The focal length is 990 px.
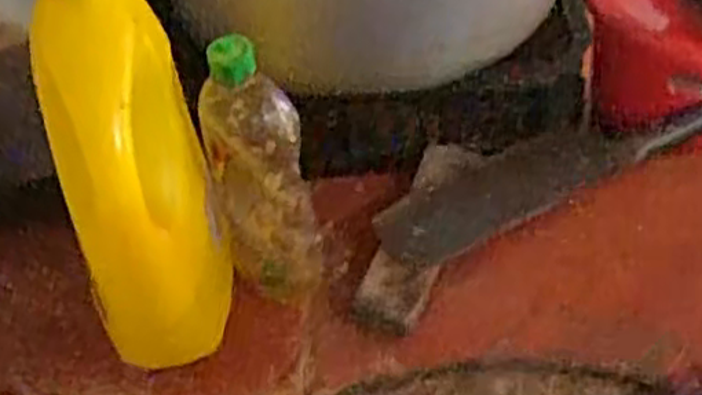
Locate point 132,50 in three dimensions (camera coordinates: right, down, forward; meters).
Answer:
(-0.149, -0.101, 0.672)

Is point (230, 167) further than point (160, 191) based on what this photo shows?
Yes

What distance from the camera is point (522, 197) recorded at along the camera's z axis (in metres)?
0.923

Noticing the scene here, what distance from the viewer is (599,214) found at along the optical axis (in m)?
0.941

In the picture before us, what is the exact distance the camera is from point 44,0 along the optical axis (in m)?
0.626

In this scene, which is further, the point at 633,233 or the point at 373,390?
the point at 633,233

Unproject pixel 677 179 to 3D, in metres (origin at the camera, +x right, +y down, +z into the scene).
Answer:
(0.310, -0.017, 0.948)

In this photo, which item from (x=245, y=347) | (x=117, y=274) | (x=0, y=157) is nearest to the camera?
(x=117, y=274)

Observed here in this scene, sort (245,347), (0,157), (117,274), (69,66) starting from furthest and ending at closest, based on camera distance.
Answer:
(0,157)
(245,347)
(117,274)
(69,66)

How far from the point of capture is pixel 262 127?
2.263ft

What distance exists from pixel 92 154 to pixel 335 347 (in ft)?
0.850

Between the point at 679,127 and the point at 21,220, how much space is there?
0.627 metres

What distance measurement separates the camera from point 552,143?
3.015 feet

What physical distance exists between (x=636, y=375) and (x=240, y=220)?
342mm

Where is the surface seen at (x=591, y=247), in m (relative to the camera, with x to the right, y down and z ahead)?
(0.229, 0.047, 0.948)

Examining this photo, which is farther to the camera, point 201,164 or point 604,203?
point 604,203

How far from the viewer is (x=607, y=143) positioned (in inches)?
36.33

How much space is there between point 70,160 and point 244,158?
0.405 ft

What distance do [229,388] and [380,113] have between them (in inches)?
11.15

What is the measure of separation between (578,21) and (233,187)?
0.376 metres

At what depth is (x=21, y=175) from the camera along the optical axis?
0.910 m

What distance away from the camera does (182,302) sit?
70.9 cm

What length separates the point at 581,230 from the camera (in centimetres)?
94.4
